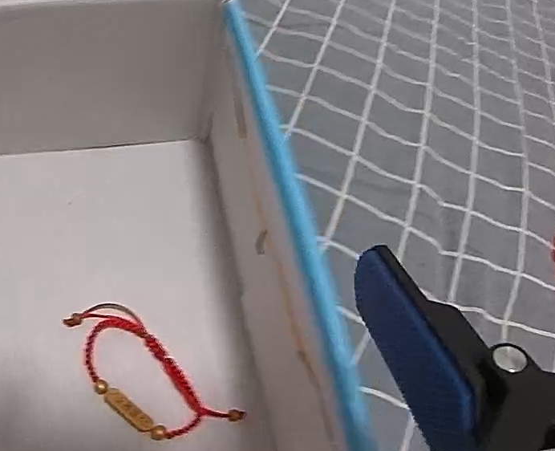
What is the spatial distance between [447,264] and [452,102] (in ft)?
0.520

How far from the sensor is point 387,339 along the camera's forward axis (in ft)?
0.349

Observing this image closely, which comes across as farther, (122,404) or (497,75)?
(497,75)

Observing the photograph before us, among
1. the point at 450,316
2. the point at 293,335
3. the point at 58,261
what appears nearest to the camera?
the point at 450,316

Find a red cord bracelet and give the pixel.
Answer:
[151,376]

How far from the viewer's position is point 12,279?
25.6 centimetres

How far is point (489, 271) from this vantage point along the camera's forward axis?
0.330 m

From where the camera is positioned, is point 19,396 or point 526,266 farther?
point 526,266

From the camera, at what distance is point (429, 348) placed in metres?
0.087

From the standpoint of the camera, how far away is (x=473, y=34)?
0.485 m

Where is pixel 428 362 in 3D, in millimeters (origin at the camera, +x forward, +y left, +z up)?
(87, -29, -26)

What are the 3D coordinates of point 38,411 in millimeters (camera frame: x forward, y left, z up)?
(229, 118, -105)

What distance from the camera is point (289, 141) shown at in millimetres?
344

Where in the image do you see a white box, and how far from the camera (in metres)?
[6,76], 0.233 metres

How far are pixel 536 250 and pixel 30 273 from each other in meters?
0.349

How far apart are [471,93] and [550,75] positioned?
148mm

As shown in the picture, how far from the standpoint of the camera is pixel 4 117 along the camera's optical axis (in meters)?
0.260

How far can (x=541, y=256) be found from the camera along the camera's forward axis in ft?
1.124

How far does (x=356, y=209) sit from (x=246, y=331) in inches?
4.34
